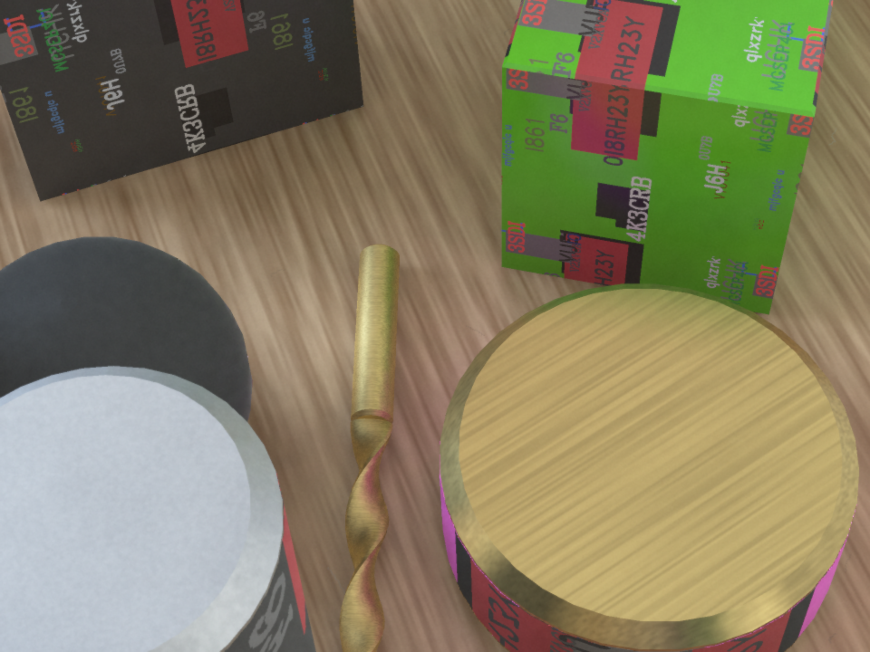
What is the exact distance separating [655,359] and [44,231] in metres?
0.160

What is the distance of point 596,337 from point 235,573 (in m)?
0.152

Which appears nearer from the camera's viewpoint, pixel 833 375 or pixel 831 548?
pixel 831 548

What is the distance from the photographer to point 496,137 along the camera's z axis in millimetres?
449

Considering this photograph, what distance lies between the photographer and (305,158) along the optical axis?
0.447 metres

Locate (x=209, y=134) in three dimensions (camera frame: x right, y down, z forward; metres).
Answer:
(-0.056, -0.048, 0.443)

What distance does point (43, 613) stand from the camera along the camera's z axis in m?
0.235

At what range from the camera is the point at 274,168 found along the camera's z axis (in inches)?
17.53

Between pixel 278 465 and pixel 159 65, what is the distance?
0.099 metres

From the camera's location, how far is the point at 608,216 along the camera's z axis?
39.9 cm

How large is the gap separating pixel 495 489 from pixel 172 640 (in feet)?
0.429

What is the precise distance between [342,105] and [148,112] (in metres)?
0.051

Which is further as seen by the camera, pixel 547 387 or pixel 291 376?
pixel 291 376

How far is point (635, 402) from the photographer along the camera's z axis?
0.364m

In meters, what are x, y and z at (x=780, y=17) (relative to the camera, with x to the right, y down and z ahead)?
(0.072, -0.064, 0.370)

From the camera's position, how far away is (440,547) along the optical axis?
38.6 cm

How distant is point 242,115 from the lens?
441mm

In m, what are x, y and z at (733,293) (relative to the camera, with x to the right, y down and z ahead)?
(0.069, -0.007, 0.412)

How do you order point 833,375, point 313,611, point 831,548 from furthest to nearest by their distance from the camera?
1. point 833,375
2. point 313,611
3. point 831,548

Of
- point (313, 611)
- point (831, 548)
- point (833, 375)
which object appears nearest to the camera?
point (831, 548)

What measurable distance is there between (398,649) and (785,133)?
0.134 meters

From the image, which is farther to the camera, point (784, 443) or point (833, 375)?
point (833, 375)

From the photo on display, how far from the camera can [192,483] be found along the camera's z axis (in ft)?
0.802
